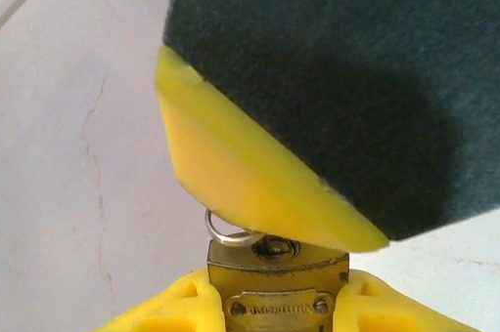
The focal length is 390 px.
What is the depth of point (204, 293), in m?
0.079
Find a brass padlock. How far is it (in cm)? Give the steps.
Location: (278, 284)
Edges: (219, 292), (338, 292)
Apparent span = 338 − 219 = 119 px
Physical span ≈ 2.5 cm
Distance = focal length × physical span / apparent span = 390 × 2.5 / 119 = 8.2 cm
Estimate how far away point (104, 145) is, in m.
0.332
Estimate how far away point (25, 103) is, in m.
0.390
